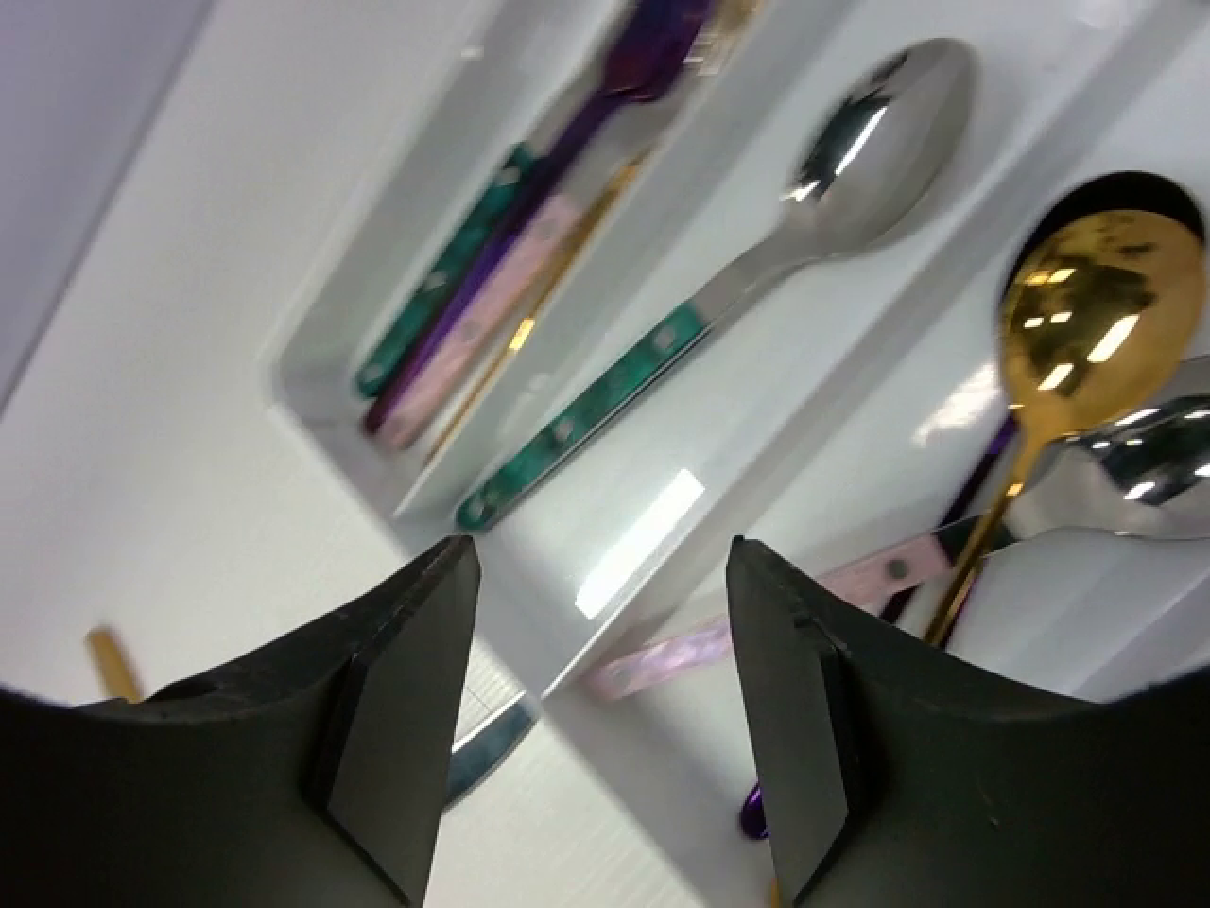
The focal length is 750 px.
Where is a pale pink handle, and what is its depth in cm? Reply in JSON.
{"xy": [494, 303], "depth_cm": 26.5}
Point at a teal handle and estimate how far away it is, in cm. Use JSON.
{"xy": [456, 260], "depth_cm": 27.2}
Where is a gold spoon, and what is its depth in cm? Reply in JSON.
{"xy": [1103, 307], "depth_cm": 17.4}
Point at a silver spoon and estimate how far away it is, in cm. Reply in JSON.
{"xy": [893, 133], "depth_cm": 19.6}
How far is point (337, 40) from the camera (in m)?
0.32
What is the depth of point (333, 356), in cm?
29.1
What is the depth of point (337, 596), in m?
0.31
